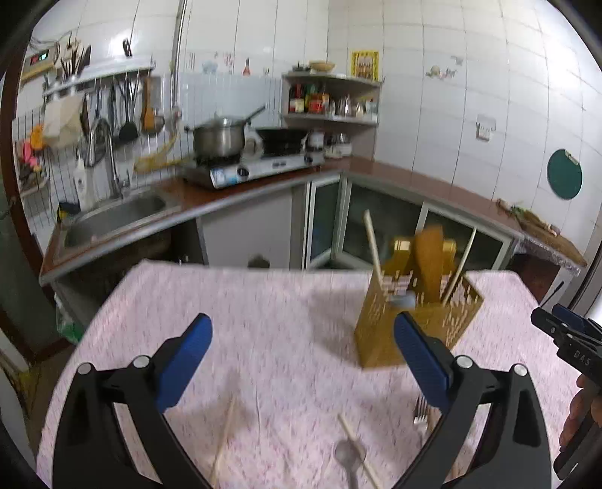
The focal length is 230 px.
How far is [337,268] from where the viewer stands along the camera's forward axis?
65.30 inches

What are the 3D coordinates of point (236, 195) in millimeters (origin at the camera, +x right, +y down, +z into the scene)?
(-242, -192, 834)

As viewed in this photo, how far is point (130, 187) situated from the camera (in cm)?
92.1

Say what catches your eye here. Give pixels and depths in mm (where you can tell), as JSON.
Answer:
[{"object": "sink", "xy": [112, 214], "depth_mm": 683}, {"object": "pot", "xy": [218, 141], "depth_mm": 869}, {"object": "fork", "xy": [421, 412], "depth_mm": 219}, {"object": "metal spoon", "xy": [347, 454]}, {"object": "yellow slotted utensil holder", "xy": [418, 320]}, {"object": "wooden spatula", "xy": [429, 259], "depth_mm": 269}]

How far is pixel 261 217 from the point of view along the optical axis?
1084mm

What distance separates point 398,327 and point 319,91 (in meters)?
1.791

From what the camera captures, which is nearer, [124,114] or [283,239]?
[124,114]

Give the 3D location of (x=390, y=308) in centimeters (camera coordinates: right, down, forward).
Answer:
(9.4, 6.5, 22.6)

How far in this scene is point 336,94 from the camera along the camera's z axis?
4.968 ft

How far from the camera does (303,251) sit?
4.420 feet

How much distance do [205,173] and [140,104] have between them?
571 millimetres

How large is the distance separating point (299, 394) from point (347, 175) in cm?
124.5

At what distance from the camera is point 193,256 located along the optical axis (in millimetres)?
873

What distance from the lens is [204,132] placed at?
32.87 inches

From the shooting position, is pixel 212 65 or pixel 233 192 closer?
pixel 233 192

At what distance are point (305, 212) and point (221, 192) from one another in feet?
1.617

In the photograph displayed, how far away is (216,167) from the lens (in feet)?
2.764

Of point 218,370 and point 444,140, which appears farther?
point 444,140
